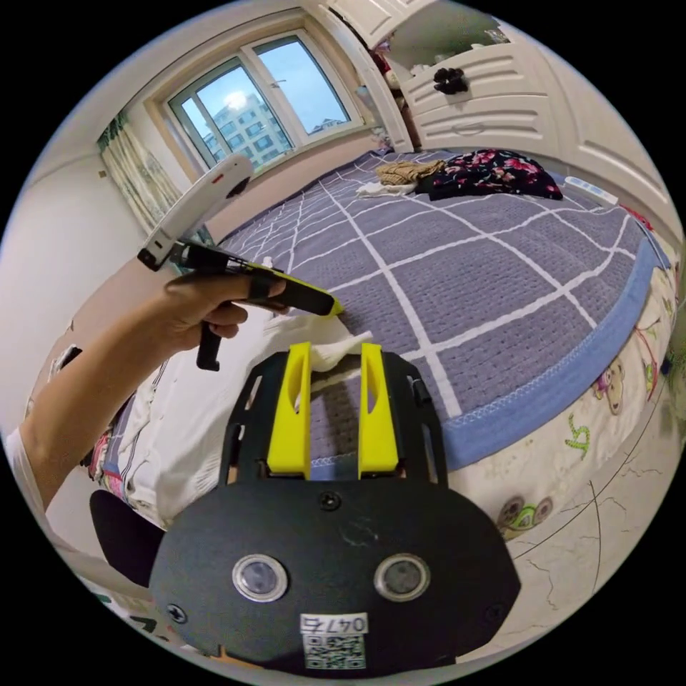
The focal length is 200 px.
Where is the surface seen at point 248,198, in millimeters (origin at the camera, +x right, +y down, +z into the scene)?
(-925, -1452, 1500)

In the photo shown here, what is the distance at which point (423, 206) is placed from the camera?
1.374 feet

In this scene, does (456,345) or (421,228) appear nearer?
(456,345)

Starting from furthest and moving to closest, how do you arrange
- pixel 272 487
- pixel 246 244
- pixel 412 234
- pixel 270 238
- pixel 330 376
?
pixel 246 244 > pixel 270 238 > pixel 412 234 > pixel 330 376 > pixel 272 487

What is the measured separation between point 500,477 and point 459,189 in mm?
613

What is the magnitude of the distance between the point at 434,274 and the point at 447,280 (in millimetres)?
23

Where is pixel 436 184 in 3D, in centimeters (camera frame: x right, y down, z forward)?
(26.3, -46.3, 41.8)

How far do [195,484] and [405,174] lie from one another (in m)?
0.925

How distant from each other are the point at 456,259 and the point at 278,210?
181.2 centimetres

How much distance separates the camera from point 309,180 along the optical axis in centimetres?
151.3

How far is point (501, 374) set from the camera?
0.146 m

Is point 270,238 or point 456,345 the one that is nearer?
point 456,345

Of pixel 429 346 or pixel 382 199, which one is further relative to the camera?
pixel 382 199

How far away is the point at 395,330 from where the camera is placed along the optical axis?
0.225 m

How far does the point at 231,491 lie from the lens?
0.044 metres

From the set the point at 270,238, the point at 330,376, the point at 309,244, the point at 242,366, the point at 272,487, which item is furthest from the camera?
the point at 270,238

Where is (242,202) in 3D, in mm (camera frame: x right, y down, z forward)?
(-991, -1424, 1517)

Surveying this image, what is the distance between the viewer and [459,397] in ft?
0.503

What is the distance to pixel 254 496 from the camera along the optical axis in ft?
0.143

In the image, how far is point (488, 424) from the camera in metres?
0.130

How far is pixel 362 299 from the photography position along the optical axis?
0.928ft

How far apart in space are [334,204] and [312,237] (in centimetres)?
36.9

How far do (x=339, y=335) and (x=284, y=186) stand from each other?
6.738 feet
